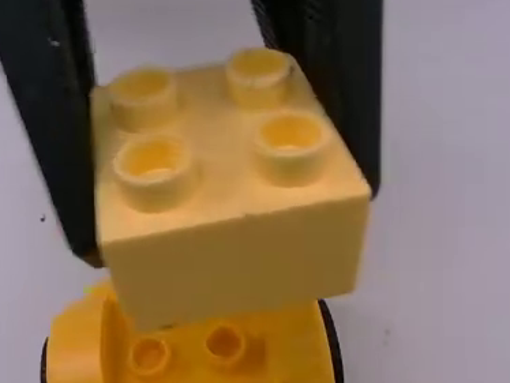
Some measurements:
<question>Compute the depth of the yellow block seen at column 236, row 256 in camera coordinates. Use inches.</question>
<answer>Around 2.6 inches.</answer>
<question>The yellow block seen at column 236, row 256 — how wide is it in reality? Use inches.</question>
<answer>Around 1.3 inches.</answer>
